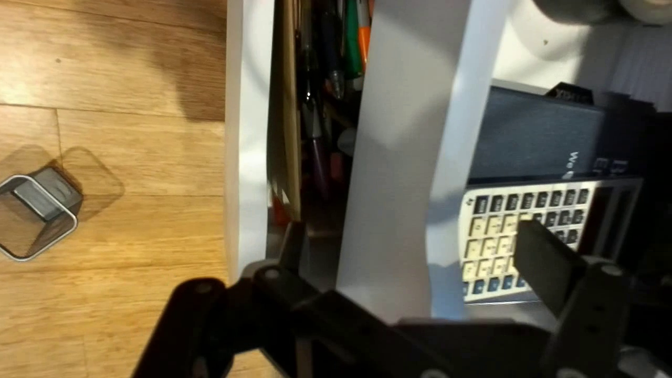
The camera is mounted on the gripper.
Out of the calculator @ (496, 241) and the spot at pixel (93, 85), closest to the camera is the calculator @ (496, 241).
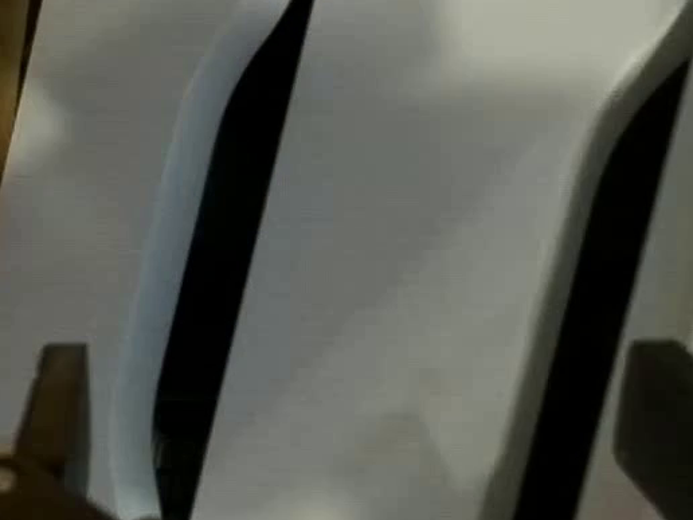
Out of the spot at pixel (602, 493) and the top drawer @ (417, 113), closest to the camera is the spot at pixel (602, 493).
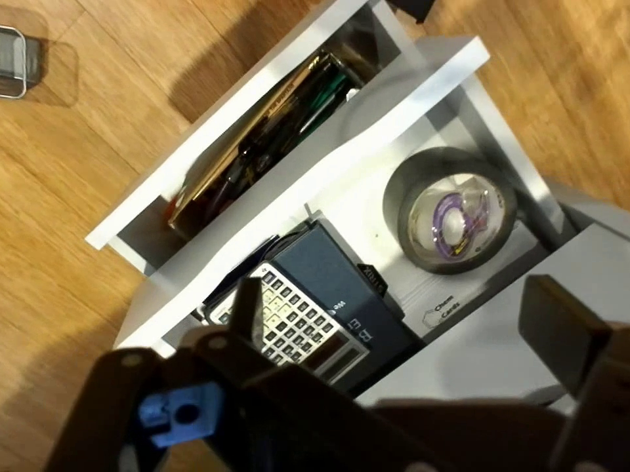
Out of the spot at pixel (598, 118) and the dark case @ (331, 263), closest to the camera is the dark case @ (331, 263).
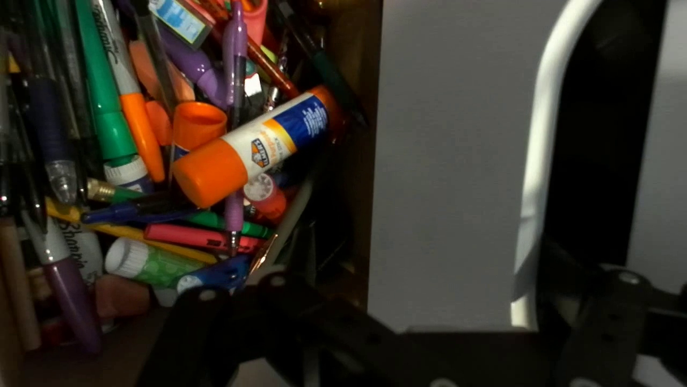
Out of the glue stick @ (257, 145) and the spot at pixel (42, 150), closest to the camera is the spot at pixel (42, 150).
